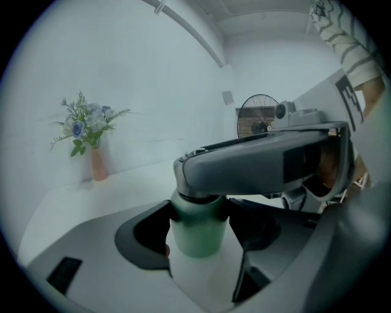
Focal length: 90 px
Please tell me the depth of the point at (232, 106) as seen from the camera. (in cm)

About 131.5 centimeters.

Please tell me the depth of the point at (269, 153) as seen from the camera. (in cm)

About 4.2 centimeters.

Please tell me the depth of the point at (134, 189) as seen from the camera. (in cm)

About 26.4 centimeters.

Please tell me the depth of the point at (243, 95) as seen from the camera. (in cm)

About 118.4 centimeters.

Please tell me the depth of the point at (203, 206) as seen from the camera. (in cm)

About 6.7 centimeters.

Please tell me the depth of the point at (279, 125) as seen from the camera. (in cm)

About 8.9 centimeters.

